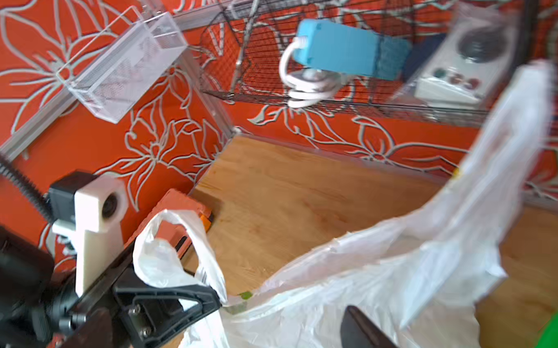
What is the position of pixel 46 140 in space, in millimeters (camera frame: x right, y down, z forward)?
(-542, -72, 553)

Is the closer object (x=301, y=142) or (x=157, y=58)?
(x=157, y=58)

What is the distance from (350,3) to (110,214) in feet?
1.42

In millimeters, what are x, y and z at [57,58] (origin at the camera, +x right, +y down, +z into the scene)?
(-501, -246, 536)

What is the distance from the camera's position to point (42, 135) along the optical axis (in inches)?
21.43

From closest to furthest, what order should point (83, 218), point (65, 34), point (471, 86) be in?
point (83, 218) < point (471, 86) < point (65, 34)

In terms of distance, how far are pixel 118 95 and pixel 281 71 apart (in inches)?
15.19

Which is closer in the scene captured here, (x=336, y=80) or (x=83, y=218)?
(x=83, y=218)

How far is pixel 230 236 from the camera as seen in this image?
0.70 metres

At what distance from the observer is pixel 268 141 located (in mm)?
880

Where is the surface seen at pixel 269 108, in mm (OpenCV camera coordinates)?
(-33, -174, 779)

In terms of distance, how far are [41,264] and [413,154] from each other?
649 millimetres

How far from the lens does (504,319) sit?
0.46 metres

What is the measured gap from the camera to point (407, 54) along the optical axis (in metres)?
0.39

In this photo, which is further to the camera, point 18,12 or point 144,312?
point 18,12

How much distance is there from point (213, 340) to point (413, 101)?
309 mm

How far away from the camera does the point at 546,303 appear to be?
0.46 metres

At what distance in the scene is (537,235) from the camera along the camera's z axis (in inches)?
20.01

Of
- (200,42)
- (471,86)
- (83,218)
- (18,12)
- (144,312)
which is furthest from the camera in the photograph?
(200,42)

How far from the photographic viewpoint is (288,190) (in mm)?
725

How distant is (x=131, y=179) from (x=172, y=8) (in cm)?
45.1

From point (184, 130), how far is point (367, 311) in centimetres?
73.9

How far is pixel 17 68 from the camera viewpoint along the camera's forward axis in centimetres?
48.2
